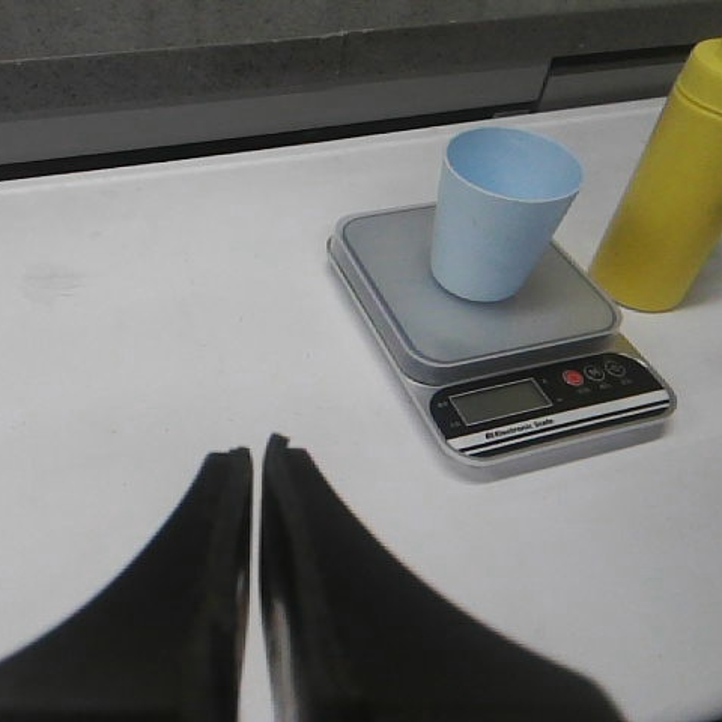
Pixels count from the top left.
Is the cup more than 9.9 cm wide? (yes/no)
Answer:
No
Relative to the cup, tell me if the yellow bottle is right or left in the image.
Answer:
Right
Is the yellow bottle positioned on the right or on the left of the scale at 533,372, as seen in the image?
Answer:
Right
